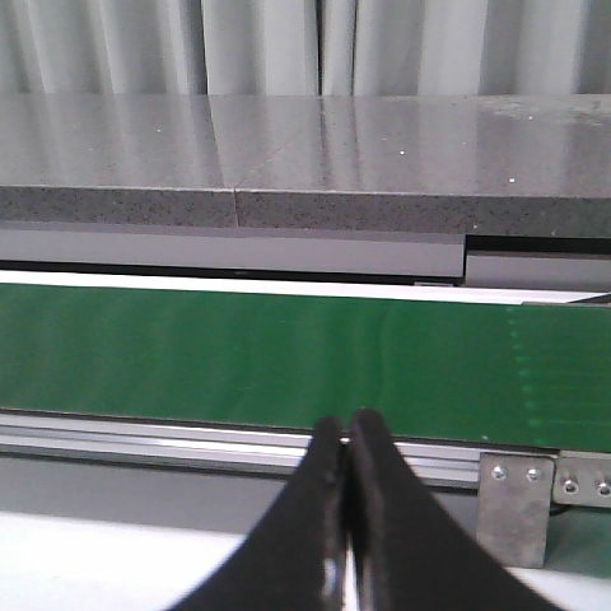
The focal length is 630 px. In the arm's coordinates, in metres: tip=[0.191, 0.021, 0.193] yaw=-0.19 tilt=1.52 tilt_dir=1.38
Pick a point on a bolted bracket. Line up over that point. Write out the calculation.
Bolted bracket: at (514, 480)
Going straight down, the gripper lands: below the image
Error right in the image ≈ 0.077 m
Error up in the image ≈ 0.143 m
Image right, in the arm's axes = (cos(yaw), sin(yaw)) = (cos(-0.19), sin(-0.19)) = (0.982, -0.189)
Image up, in the arm's axes = (-sin(yaw), cos(yaw)) = (0.189, 0.982)
Move = error right * image right + error up * image up = 0.077 * (0.982, -0.189) + 0.143 * (0.189, 0.982) = (0.103, 0.126) m
Target = tip + move = (0.191, 0.021) + (0.103, 0.126) = (0.294, 0.147) m
Length of the move = sqrt(0.103^2 + 0.126^2) = 0.163 m
Lined up already (within 0.02 m)? 0.163 >= 0.02, so no
